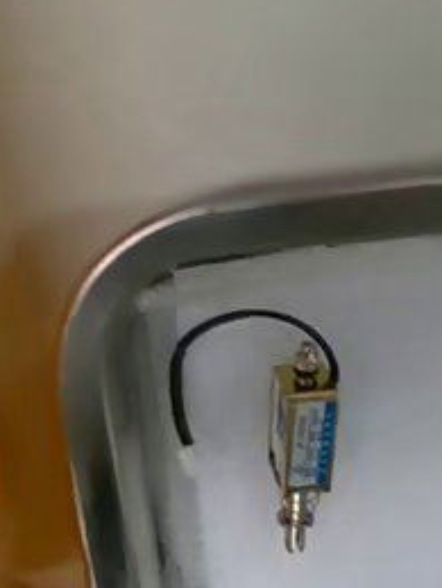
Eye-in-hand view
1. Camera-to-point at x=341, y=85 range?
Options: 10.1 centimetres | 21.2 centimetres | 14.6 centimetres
21.2 centimetres
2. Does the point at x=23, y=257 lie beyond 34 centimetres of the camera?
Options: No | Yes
No
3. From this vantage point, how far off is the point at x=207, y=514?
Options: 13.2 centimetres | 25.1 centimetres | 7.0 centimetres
25.1 centimetres
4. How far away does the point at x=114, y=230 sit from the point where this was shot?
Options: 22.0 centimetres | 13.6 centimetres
22.0 centimetres
